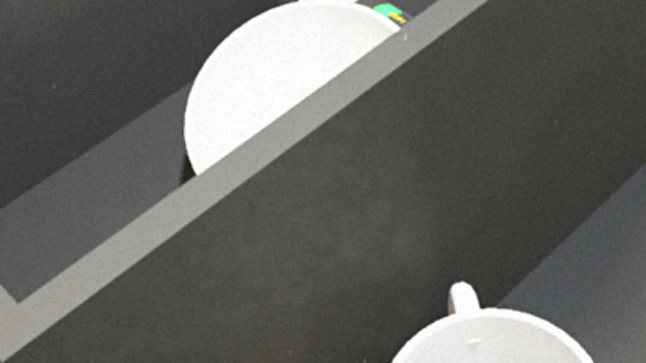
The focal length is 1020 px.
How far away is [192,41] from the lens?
63.3cm

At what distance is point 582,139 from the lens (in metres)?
0.489

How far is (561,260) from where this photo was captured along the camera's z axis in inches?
21.37

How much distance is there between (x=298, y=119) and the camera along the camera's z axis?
0.329 meters
